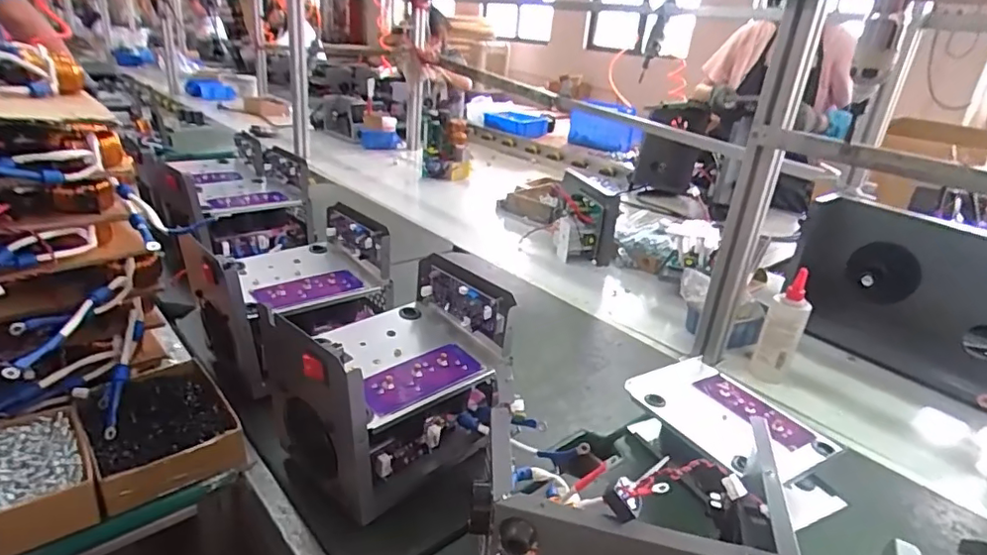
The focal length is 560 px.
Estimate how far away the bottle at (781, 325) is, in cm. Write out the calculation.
Edge pixels: (805, 267), (762, 380)
True span ≈ 18.2 cm
Apparent span = sqrt((805 - 762)^2 + (380 - 267)^2) = 121 px
Depth = focal length * true span / apparent span = 560 * 18.2 / 121 = 84.2 cm
